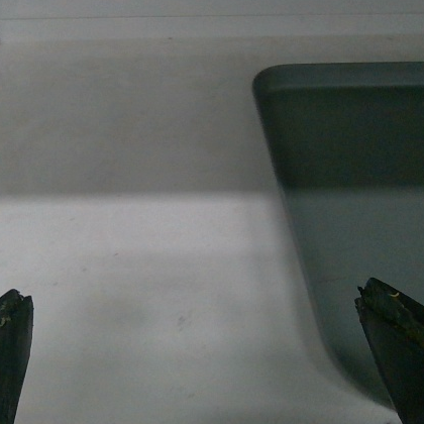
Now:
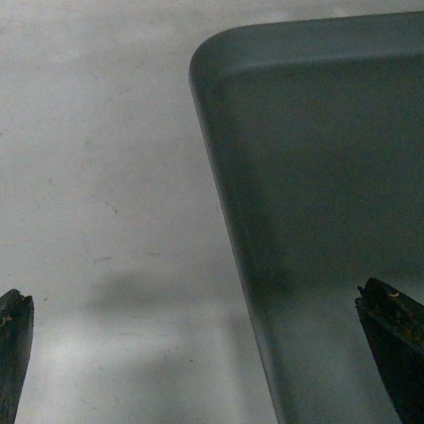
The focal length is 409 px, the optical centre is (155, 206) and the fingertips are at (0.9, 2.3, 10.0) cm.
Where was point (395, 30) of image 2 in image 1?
[382, 73]
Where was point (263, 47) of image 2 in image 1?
[296, 77]
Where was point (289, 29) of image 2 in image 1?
[312, 68]
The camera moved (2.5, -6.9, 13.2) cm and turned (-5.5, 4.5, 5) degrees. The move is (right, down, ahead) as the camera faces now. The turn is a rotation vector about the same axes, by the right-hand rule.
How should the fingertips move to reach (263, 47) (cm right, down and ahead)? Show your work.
Match in image 1: (296, 77)
Lens distortion: small
Without the rotation = (296, 77) rotated by (5.5, -4.5, -5) degrees = (252, 25)
Disparity in y = 25 - 47 = -22 px
Pixels from centre = 25 - 206 = -181 px
Depth = (focal length * move down - pixels from centre * move ahead) / disparity = (409 * (-6.9) - (-181) * 13.2) / (-22) = (-2822.1 - (-2389.2)) / (-22) = -432.9 / (-22) = 19.7 cm
Right of the camera = (x - centre x) * depth / focal length = (263 - 155) * 19.7 / 409 = 5.2 cm
Down from the camera = (y - centre y) * depth / focal length = (47 - 206) * 19.7 / 409 = -7.7 cm
Offset = (right, down, depth) - fingertips = (5.2, -7.7, 19.7) - (0.9, 2.3, 10.0) = (4.3, -10.0, 9.7) cm
Would closing now pinch that exact spot? no
